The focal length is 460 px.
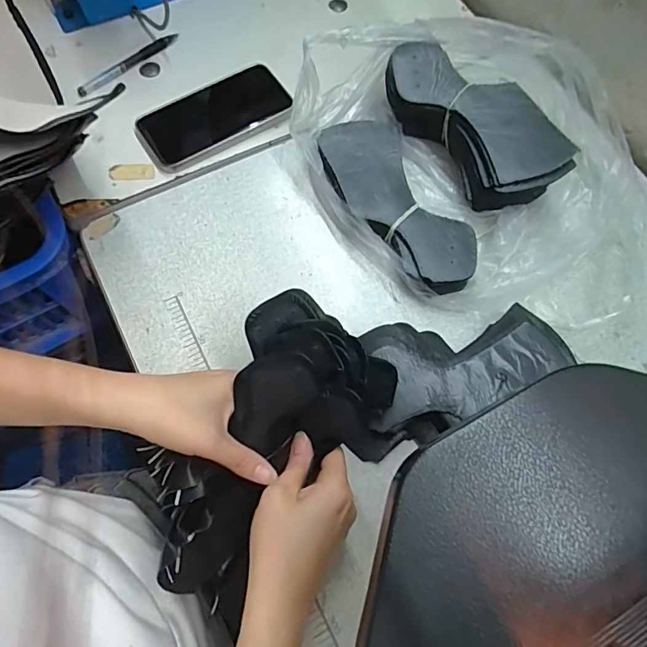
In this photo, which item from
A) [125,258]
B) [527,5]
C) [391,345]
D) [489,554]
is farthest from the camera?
[527,5]

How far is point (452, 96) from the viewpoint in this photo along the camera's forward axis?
17.49 inches

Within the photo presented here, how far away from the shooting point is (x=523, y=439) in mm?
216

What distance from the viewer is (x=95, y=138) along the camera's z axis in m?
0.493

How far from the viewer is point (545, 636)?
19.0 cm

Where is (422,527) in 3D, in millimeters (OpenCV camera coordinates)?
(43, 89, 203)

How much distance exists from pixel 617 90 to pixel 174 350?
520 mm

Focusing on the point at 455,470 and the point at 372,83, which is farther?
the point at 372,83

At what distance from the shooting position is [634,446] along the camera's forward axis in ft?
0.705

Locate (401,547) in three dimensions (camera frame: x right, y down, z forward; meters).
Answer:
(0.034, 0.097, 0.200)

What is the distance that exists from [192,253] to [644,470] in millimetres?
387

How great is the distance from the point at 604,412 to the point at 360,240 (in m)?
0.278

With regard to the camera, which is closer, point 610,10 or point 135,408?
point 135,408

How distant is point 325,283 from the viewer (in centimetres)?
44.4

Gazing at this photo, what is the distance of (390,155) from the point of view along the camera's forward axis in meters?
0.457

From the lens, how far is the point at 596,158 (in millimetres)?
467

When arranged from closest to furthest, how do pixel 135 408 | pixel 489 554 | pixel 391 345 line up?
pixel 489 554 → pixel 135 408 → pixel 391 345

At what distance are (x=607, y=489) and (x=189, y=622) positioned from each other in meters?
0.321

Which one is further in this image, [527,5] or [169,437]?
[527,5]

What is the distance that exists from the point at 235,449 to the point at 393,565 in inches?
5.91

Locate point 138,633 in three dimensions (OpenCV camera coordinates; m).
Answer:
(-0.116, 0.194, 0.291)

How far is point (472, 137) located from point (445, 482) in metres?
0.343

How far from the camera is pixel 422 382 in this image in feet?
1.238
